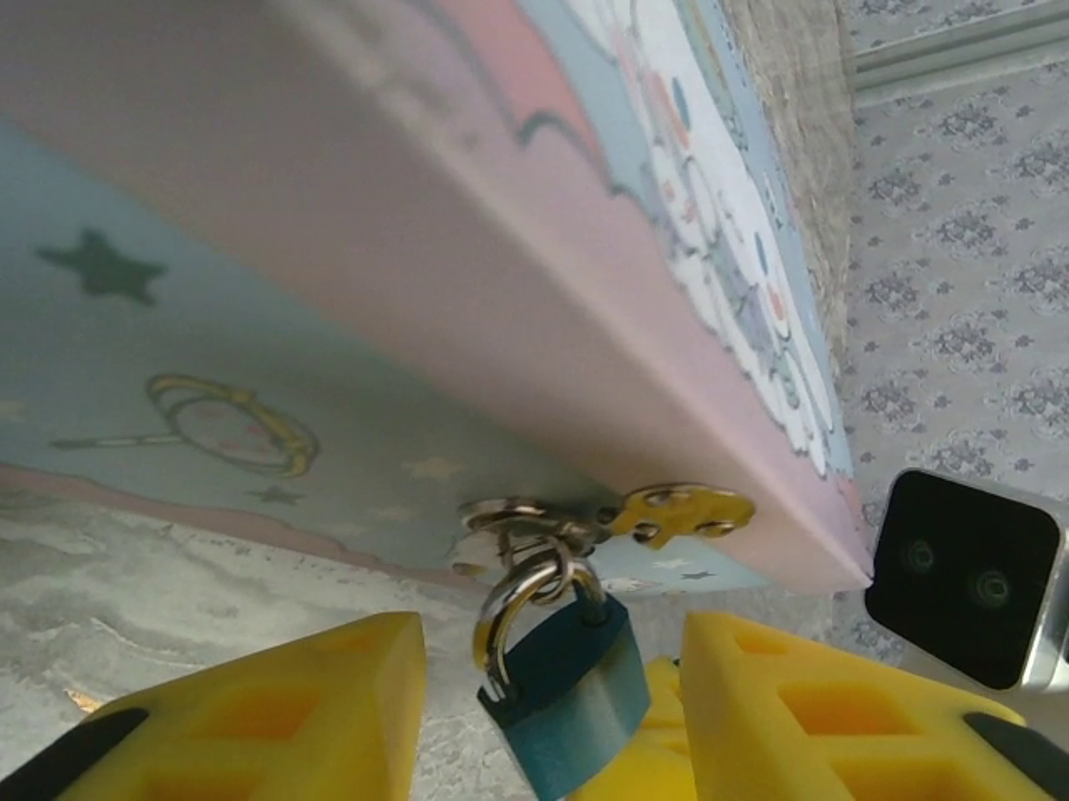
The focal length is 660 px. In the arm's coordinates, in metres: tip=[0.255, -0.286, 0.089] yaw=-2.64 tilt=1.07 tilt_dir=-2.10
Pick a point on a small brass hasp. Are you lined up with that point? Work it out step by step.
Small brass hasp: pixel (677, 506)
Going straight down, the gripper lands at: (551, 647)
Error right in the image ≈ 0.003 m
Error up in the image ≈ 0.021 m
Image right, in the arm's axes = (cos(yaw), sin(yaw)) = (cos(-2.64), sin(-2.64)) = (-0.877, -0.481)
Image up, in the arm's axes = (-sin(yaw), cos(yaw)) = (0.481, -0.877)
Move = error right * image right + error up * image up = 0.003 * (-0.877, -0.481) + 0.021 * (0.481, -0.877) = (0.007, -0.020) m
Target = tip + move = (0.255, -0.286) + (0.007, -0.020) = (0.262, -0.306) m
Length of the move = sqrt(0.007^2 + (-0.020)^2) = 0.021 m
Lined up (within 0.02 m)? 0.021 >= 0.02, so no
